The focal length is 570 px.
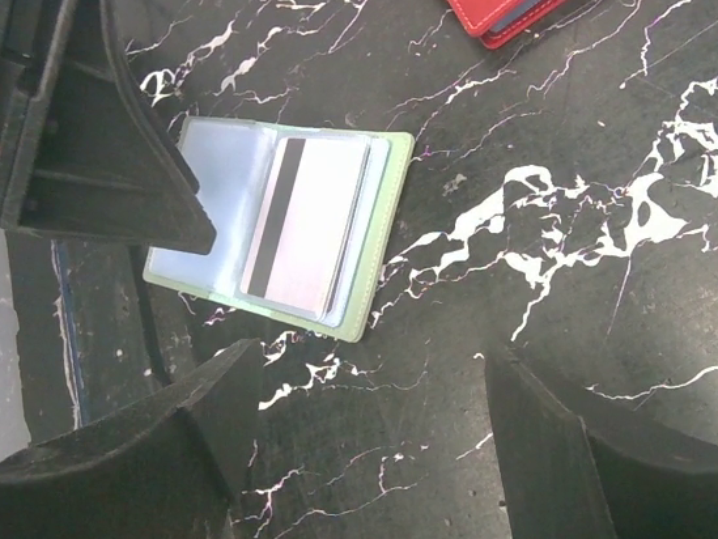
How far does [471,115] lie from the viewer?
264mm

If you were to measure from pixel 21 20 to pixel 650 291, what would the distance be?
0.243 m

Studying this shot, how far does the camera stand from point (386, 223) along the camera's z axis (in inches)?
10.56

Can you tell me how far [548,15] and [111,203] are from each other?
20.5 cm

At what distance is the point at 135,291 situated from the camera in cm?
36.4

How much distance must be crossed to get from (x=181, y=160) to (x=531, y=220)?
177 millimetres

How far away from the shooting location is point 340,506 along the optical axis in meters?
0.260

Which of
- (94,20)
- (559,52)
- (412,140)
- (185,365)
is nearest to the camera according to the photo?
(94,20)

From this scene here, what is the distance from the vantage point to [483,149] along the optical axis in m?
0.258

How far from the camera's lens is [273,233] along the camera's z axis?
0.298m

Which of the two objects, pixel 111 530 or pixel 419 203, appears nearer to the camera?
pixel 111 530

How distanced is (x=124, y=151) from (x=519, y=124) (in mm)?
165

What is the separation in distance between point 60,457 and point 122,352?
307 millimetres

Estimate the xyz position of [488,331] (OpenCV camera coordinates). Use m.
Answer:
(0.056, 0.027, 0.241)

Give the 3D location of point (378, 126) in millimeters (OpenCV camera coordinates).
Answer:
(10, -73, 289)

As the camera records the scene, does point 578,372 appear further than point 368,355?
No

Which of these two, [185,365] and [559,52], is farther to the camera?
[185,365]

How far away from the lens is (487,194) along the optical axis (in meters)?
0.253

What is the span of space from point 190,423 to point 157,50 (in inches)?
14.25

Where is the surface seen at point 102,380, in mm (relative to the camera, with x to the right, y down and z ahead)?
(-162, 70, 362)

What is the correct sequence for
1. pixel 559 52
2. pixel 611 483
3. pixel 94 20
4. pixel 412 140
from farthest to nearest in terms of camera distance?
pixel 412 140 → pixel 559 52 → pixel 94 20 → pixel 611 483

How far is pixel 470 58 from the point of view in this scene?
0.885ft

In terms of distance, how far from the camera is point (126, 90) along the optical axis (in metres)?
0.204
